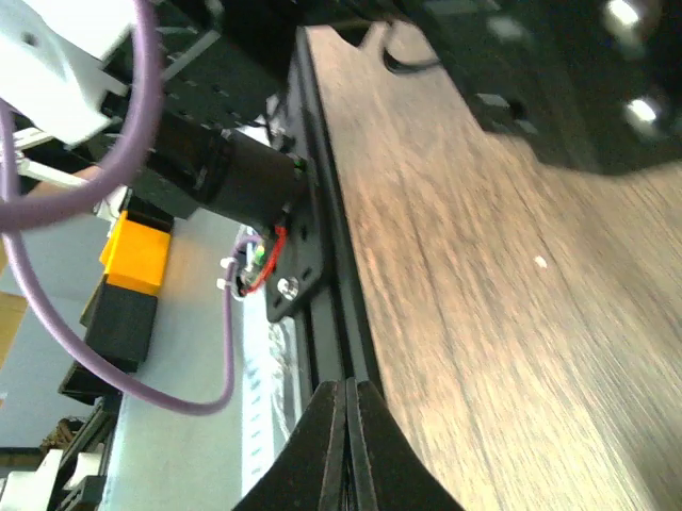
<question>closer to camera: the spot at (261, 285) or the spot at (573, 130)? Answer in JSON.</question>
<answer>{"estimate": "spot at (573, 130)"}</answer>
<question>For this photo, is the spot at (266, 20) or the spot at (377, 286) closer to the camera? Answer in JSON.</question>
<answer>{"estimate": "spot at (266, 20)"}</answer>
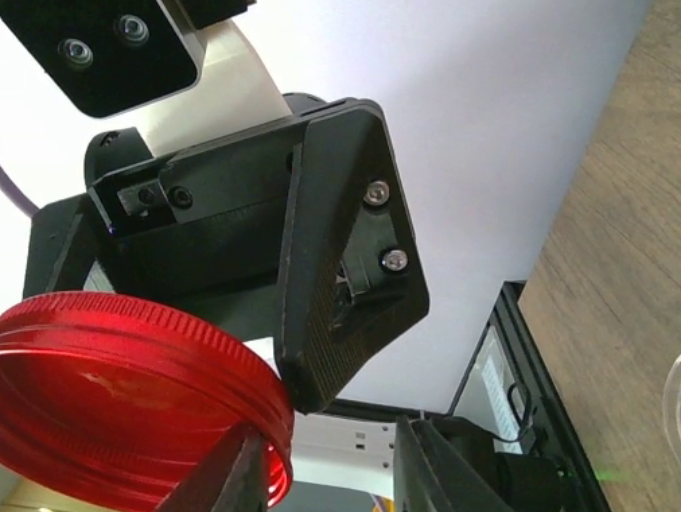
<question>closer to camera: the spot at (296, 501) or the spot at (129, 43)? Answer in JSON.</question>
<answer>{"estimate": "spot at (129, 43)"}</answer>
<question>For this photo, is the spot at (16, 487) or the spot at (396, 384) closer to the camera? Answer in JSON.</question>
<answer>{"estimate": "spot at (396, 384)"}</answer>
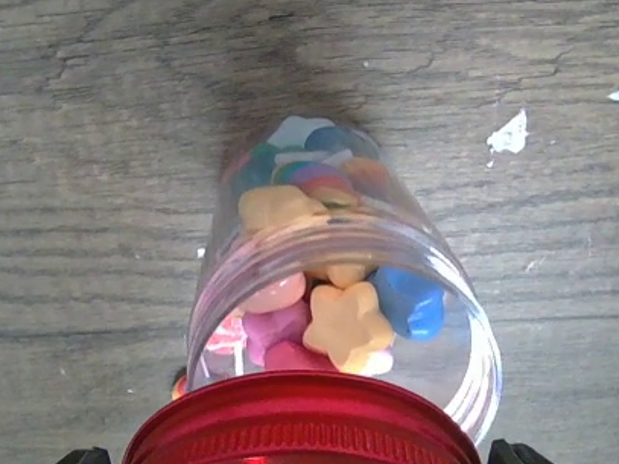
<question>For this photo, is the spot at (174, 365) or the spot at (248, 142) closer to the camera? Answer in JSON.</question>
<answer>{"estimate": "spot at (248, 142)"}</answer>
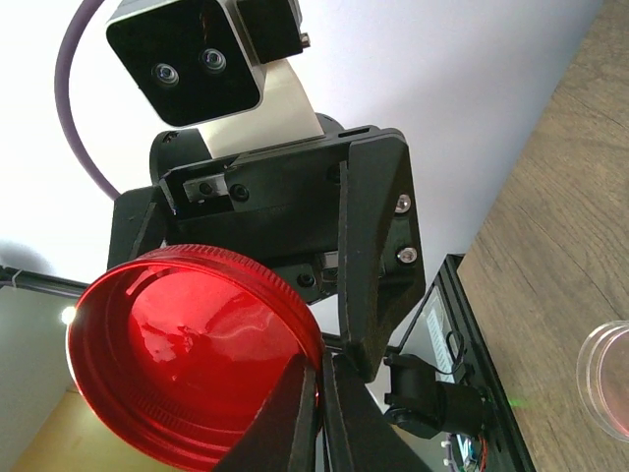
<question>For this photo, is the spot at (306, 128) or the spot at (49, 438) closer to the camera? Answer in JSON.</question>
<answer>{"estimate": "spot at (306, 128)"}</answer>
